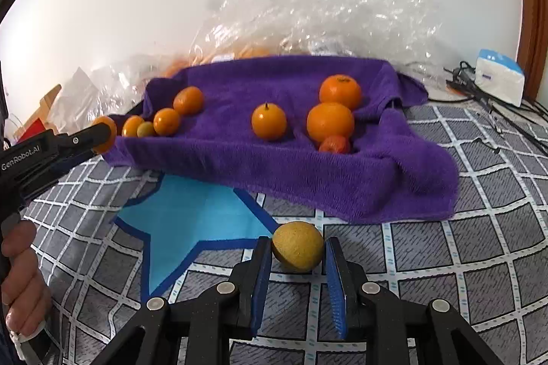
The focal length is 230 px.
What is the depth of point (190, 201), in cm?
17.2
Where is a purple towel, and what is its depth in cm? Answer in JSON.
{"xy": [395, 175], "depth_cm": 12.8}
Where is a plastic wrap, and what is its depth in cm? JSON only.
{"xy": [288, 19], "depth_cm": 33.8}
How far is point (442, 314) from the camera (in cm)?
5.7
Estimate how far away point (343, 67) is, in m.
0.27
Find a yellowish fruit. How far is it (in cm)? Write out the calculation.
Location: (296, 241)
Endpoints: (298, 221), (298, 270)
Span in the image = 270 - 221 = 49 px
Actual span ≈ 2.5 cm
Depth = focal length · actual span / span in the image = 230 · 2.5 / 49 = 11.7 cm
